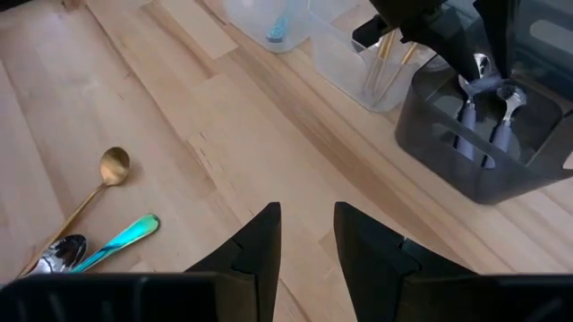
1. If the teal handle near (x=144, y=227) were pushed toward the right edge of the photo, would it get horizontally farther from the silver spoon near (x=512, y=94)?
No.
2. If you walked around to the far side and faced the camera, would the silver spoon near (x=512, y=94) be on your right or left relative to the teal handle?
Left.
3. Reading the image line by line, starting at the top like a page of text, which of the gold spoon near (x=114, y=162) or the teal handle comes earlier?
The gold spoon.
